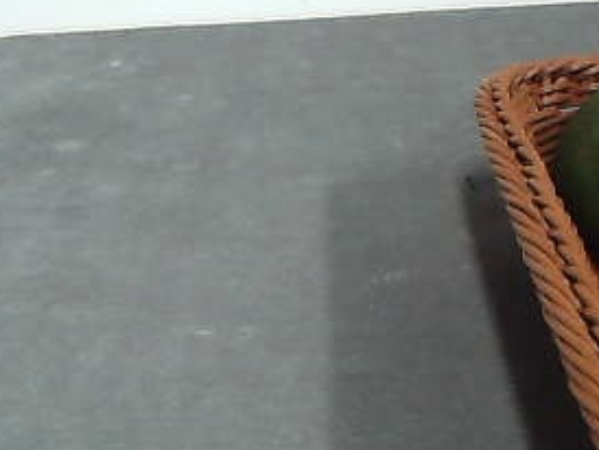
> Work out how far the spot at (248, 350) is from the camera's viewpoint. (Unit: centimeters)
approx. 36.2 centimeters
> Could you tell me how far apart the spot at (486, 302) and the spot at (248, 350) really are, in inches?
approx. 3.7 inches
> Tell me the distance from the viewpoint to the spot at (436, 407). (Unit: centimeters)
approx. 33.0 centimeters
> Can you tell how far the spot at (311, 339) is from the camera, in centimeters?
approx. 36.8 centimeters
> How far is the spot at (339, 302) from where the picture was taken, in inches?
approx. 15.3 inches
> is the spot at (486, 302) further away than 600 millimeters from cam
nope
